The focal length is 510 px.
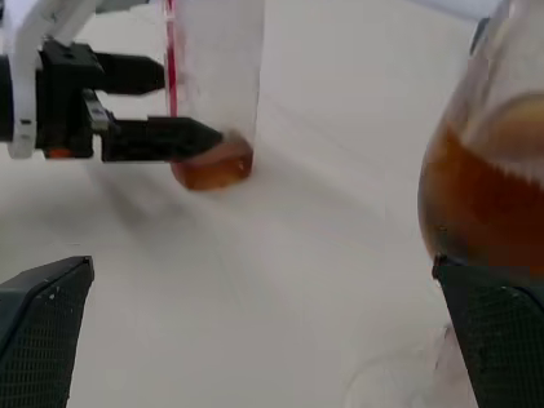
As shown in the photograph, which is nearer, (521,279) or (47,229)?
(521,279)

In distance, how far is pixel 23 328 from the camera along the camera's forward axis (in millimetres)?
65

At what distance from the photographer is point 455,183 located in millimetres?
144

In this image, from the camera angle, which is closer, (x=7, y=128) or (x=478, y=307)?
(x=478, y=307)

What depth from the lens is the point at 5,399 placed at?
6.0 centimetres

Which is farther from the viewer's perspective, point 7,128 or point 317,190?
point 317,190

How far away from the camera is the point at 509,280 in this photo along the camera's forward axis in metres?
0.09

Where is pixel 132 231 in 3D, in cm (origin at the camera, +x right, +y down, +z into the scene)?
(-9.2, 1.8, 32.5)

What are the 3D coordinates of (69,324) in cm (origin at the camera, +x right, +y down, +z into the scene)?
(-3.5, 2.1, 8.4)

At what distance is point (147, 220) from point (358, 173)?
165mm

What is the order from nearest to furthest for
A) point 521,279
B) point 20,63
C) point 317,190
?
point 521,279
point 20,63
point 317,190

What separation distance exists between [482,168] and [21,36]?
0.22 meters

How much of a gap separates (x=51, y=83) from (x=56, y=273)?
0.21 m

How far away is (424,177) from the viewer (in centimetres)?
15.9

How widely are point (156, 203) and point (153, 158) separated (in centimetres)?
5.6

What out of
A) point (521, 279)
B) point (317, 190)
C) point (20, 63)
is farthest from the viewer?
point (317, 190)

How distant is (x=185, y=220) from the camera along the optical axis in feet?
1.12

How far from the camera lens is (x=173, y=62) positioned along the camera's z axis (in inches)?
12.58

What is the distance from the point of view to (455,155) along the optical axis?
14.4 centimetres

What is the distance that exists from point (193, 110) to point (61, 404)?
268 mm

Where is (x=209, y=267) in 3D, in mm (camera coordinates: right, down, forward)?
(-38, 39, 307)

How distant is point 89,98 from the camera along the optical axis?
0.28 meters

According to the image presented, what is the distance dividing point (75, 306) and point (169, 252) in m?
0.23
